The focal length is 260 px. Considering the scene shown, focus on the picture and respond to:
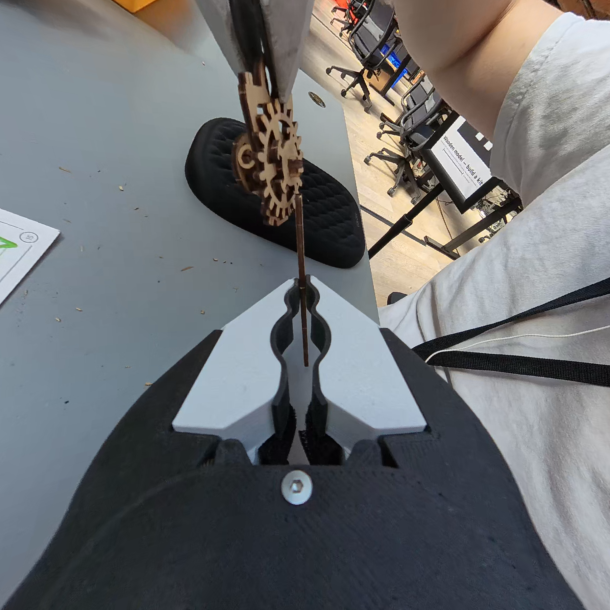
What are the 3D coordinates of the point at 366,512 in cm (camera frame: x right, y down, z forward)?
(1.1, 3.7, 4.7)

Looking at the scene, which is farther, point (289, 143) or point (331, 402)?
point (289, 143)

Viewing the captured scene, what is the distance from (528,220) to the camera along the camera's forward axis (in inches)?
10.43

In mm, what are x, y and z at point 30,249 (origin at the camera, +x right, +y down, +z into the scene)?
(-135, -27, 130)

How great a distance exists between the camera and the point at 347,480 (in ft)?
0.169

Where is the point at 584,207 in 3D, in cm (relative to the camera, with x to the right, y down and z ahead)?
(24.0, -8.4, 22.6)

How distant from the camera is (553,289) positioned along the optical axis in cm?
22.6

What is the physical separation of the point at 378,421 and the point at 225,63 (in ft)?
1.440

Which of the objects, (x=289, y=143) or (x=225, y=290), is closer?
(x=289, y=143)

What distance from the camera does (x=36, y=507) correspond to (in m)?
0.096

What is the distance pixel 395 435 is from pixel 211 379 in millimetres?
52

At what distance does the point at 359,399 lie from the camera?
71 millimetres

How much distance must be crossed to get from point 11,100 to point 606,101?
44.3 cm

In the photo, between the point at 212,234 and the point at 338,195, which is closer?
the point at 212,234

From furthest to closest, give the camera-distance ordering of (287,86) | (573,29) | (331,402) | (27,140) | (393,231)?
(393,231)
(573,29)
(27,140)
(287,86)
(331,402)

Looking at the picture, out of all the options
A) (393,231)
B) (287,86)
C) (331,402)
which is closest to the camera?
(331,402)

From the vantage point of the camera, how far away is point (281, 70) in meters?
0.091

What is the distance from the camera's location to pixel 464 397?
24.4 centimetres

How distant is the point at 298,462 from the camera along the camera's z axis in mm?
155

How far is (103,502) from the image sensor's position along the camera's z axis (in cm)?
5.2

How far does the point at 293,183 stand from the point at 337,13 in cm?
687.2

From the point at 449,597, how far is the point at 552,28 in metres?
0.404

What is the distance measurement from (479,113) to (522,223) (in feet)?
0.450
